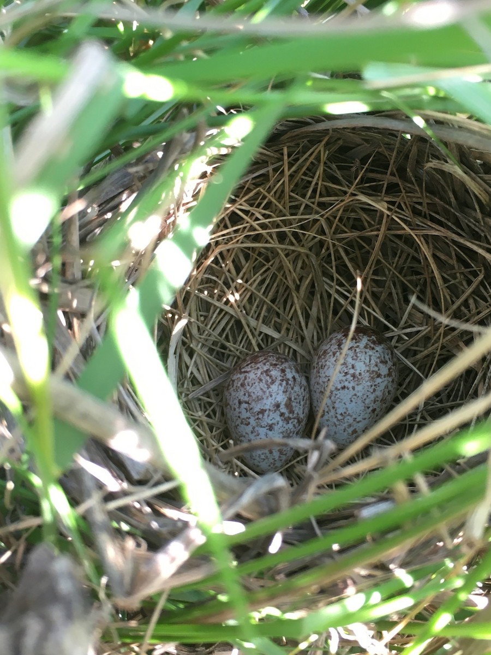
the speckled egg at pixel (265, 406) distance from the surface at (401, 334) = 2.9 cm.
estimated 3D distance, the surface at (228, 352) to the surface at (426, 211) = 4.1 cm.
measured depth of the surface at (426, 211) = 12.7 cm.
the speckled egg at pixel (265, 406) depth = 12.7 cm.
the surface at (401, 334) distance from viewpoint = 13.9 cm.
